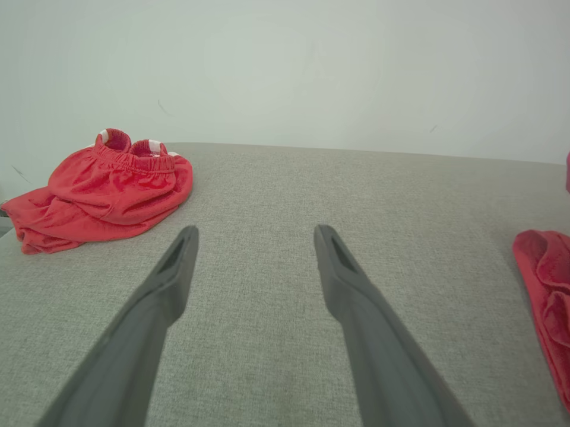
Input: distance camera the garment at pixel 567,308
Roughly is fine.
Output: 20cm
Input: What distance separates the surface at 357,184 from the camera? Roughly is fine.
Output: 35cm
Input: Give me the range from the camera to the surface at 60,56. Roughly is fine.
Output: 56cm
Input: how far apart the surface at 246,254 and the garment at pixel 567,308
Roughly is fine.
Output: 23cm
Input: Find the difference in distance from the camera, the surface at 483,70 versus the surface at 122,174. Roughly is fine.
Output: 30cm
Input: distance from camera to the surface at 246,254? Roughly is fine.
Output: 25cm
